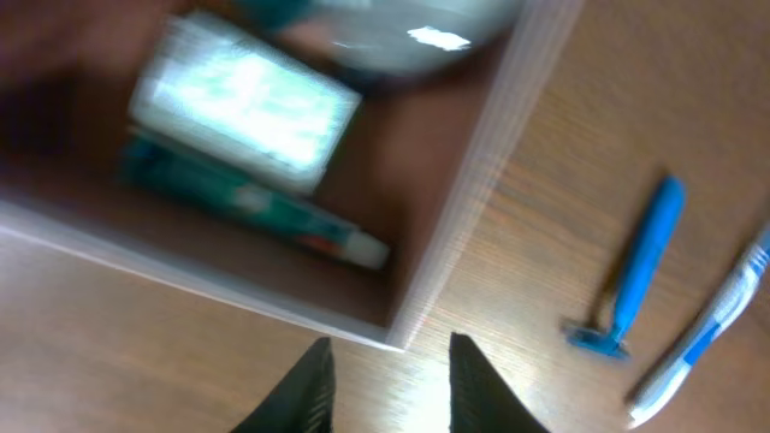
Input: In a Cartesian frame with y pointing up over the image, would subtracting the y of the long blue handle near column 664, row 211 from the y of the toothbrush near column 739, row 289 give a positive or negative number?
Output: Negative.
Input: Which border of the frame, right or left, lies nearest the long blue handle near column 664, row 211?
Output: Right.
